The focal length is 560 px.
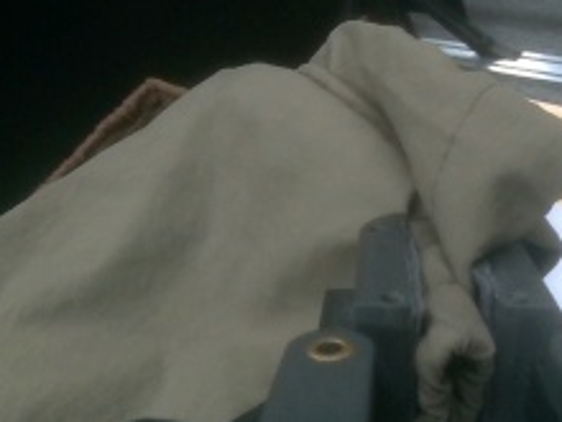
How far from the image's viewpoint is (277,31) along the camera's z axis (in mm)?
1401

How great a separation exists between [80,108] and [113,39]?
15.1cm

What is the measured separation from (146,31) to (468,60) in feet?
2.67

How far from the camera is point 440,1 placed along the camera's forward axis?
139.1 centimetres

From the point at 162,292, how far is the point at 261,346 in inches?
1.57

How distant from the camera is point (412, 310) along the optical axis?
0.07 meters

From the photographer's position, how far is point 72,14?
1111 mm

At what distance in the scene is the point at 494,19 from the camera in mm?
1530

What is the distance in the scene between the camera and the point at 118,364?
0.17 meters

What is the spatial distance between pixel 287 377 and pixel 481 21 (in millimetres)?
1692

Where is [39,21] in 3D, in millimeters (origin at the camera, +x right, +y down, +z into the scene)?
(-420, -337, 1084)

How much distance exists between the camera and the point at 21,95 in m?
1.11

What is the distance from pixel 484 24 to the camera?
5.044ft

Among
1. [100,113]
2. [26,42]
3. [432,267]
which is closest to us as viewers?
[432,267]

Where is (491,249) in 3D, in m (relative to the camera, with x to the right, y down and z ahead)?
(0.033, 0.006, 0.084)

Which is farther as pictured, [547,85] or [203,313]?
[547,85]

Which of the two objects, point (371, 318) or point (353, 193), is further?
point (353, 193)

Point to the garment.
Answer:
(443, 170)
